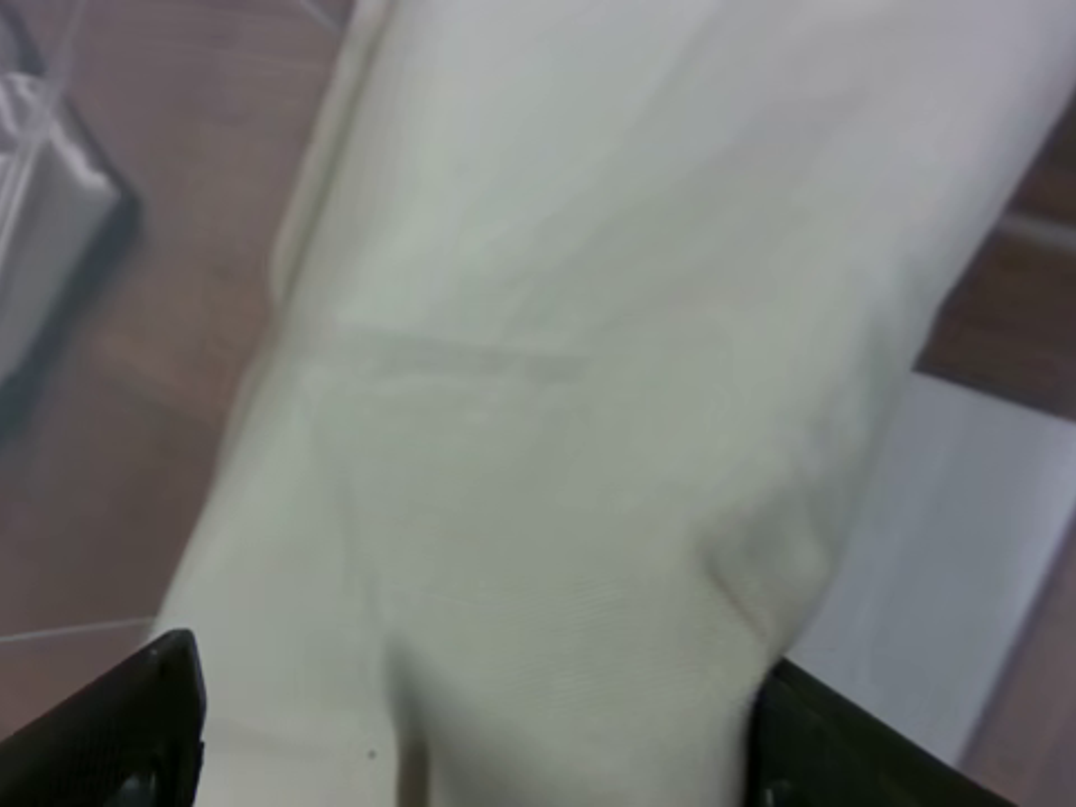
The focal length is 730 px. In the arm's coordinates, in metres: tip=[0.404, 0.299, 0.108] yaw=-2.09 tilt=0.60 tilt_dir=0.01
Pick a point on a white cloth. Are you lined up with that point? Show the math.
White cloth: at (646, 209)
Going straight down, the gripper lands at: (573, 589)
Error right in the picture ≈ 0.015 m
Error up in the picture ≈ 0.087 m
Picture right, in the arm's axes = (cos(yaw), sin(yaw)) = (cos(-2.09), sin(-2.09)) = (-0.496, -0.868)
Picture up, in the arm's axes = (-sin(yaw), cos(yaw)) = (0.868, -0.496)
Move = error right × picture right + error up × picture up = 0.015 × (-0.496, -0.868) + 0.087 × (0.868, -0.496) = (0.068, -0.056) m
New position = tip + move = (0.404, 0.299) + (0.068, -0.056) = (0.472, 0.243) m
Distance to move = √(0.068² + (-0.056)²) = 0.088 m
Lined up (within 0.02 m)? 0.088 ≥ 0.02, so no
